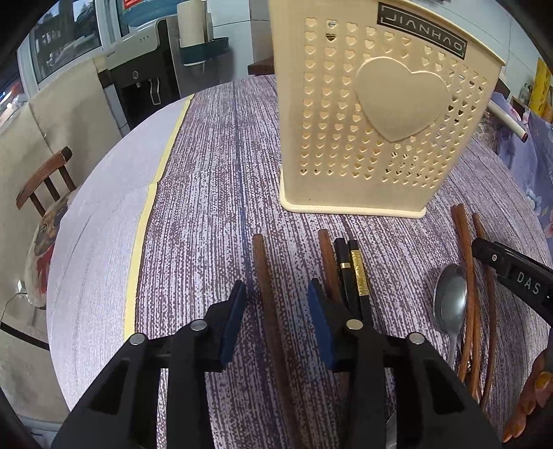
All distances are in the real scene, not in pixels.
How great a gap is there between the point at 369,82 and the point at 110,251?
0.220 m

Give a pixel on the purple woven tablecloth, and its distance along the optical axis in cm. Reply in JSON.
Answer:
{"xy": [214, 172], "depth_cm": 18.9}

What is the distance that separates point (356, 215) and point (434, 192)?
0.070 meters

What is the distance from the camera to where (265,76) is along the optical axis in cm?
40.5

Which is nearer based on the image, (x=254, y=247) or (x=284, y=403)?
(x=284, y=403)

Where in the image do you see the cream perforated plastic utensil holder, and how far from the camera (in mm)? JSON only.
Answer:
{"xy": [380, 114], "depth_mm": 88}

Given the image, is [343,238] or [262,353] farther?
[343,238]

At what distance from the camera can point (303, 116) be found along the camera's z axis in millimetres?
97

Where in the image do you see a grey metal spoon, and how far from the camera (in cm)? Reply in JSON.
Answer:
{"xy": [449, 304], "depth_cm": 9.3}

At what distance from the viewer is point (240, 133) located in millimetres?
234

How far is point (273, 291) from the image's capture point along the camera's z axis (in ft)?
0.413

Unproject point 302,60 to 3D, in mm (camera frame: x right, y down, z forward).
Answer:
(12, -76, 71)

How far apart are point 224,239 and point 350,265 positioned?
88mm

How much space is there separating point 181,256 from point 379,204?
0.504ft

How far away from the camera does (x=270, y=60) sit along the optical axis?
1.940ft

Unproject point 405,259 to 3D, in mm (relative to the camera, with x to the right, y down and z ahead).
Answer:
(94, 21, 134)

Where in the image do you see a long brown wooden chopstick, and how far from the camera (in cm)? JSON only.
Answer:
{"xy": [266, 276], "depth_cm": 13.2}

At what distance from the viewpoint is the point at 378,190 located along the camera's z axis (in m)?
0.138

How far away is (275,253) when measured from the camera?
141 mm

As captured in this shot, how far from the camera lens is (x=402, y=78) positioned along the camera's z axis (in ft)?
0.223

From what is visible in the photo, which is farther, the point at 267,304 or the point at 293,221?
the point at 293,221
